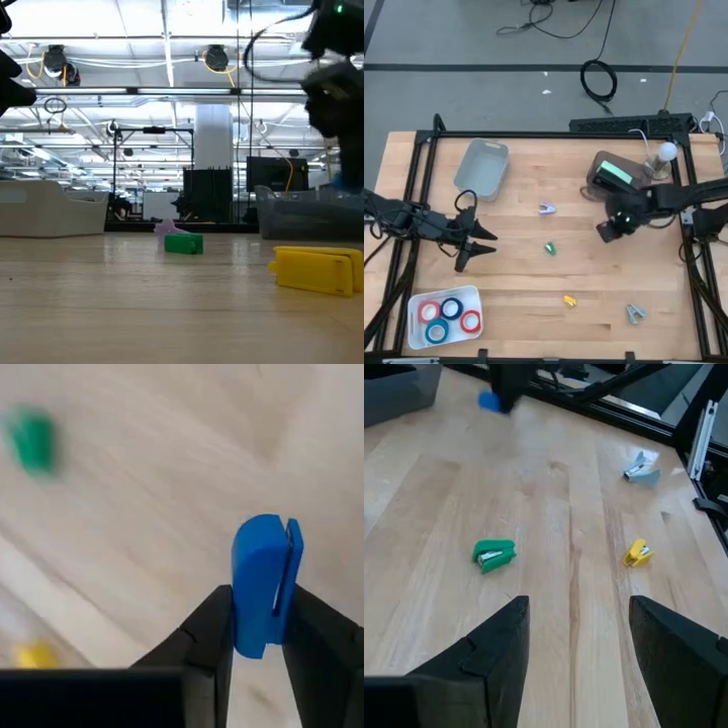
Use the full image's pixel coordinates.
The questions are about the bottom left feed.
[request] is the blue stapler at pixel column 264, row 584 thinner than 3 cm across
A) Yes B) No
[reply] A) Yes
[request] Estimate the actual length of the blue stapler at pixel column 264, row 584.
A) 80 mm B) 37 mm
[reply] B) 37 mm
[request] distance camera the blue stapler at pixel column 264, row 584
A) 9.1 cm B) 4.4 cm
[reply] A) 9.1 cm
